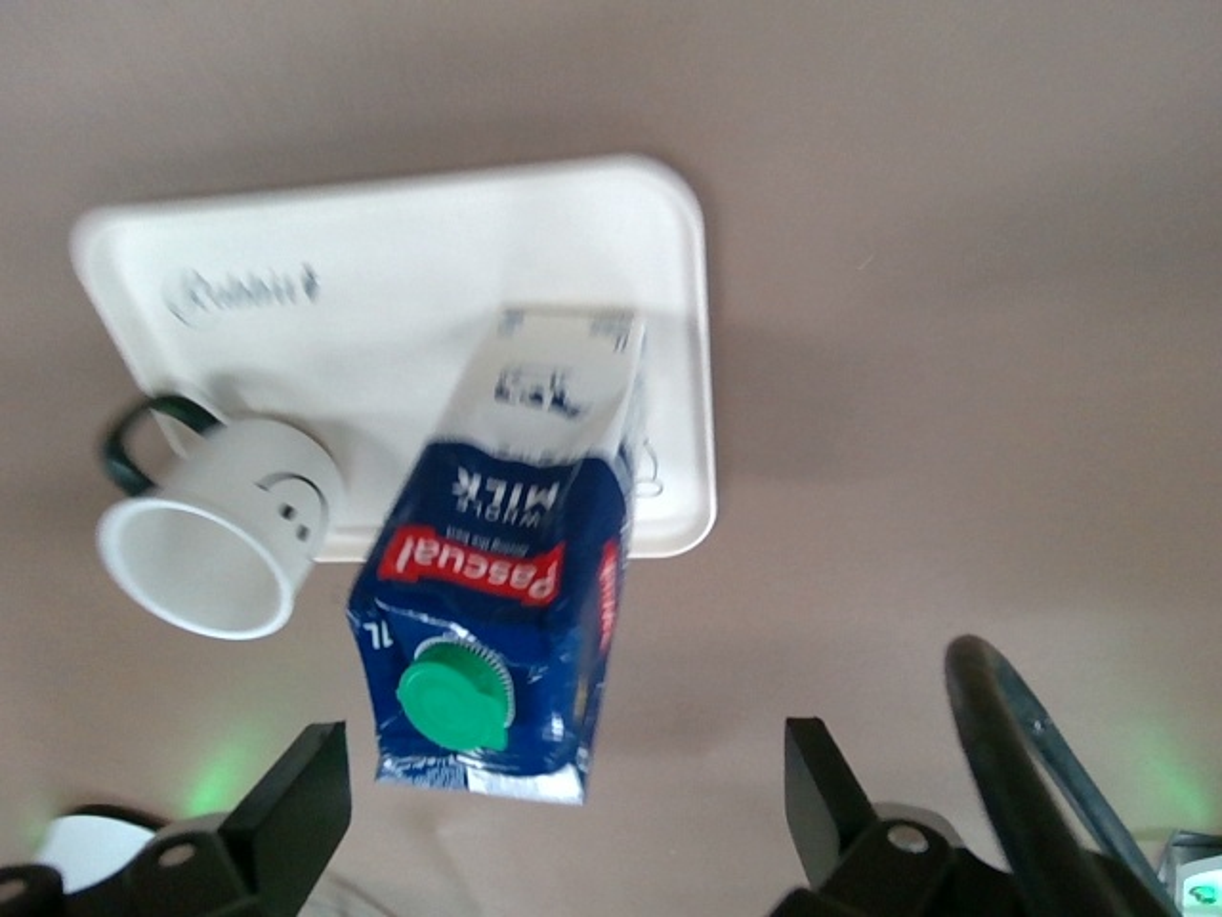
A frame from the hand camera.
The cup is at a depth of 41.3 centimetres.
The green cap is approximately 3.4 centimetres in width.
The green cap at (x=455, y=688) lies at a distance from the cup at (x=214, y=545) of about 27.0 centimetres.
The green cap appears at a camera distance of 21.2 centimetres.
